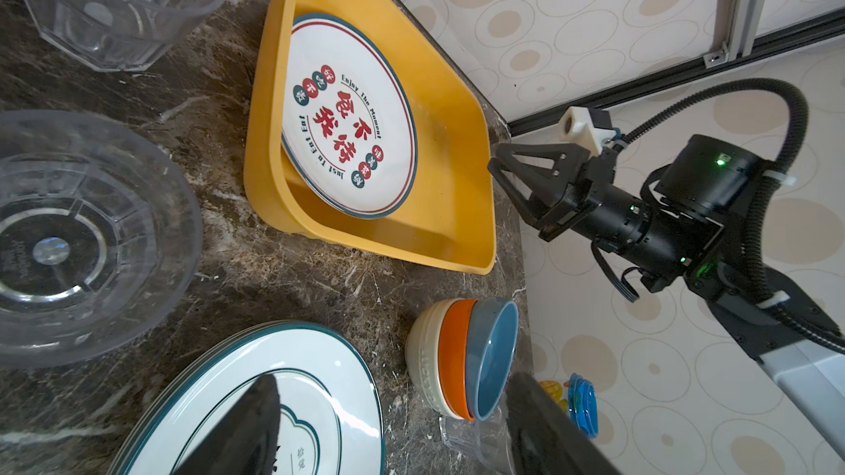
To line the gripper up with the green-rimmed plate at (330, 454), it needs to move 48 mm to the left.
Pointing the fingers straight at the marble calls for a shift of 175 mm to the left and 74 mm down.
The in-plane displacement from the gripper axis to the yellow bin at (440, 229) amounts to 76 mm to the right and 155 mm down.
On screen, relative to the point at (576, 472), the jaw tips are higher.
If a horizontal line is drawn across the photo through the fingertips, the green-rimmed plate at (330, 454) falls below it.
